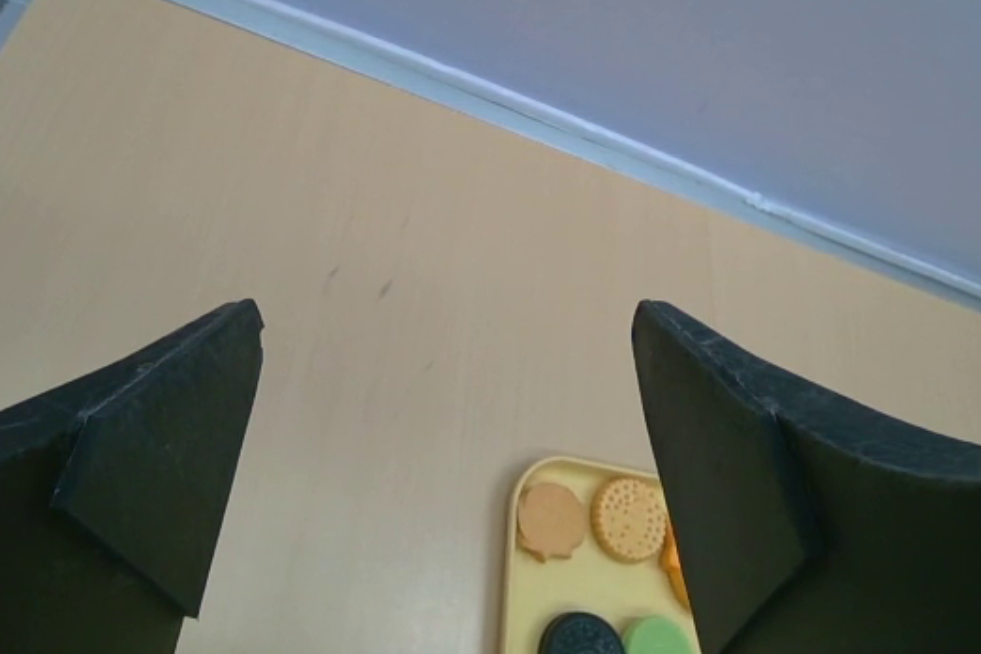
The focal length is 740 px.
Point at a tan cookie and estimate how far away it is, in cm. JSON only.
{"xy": [626, 506], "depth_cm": 43.7}
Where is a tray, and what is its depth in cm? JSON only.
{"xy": [589, 581], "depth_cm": 41.5}
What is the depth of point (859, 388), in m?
0.577
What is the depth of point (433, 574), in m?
0.383
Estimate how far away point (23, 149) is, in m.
0.400
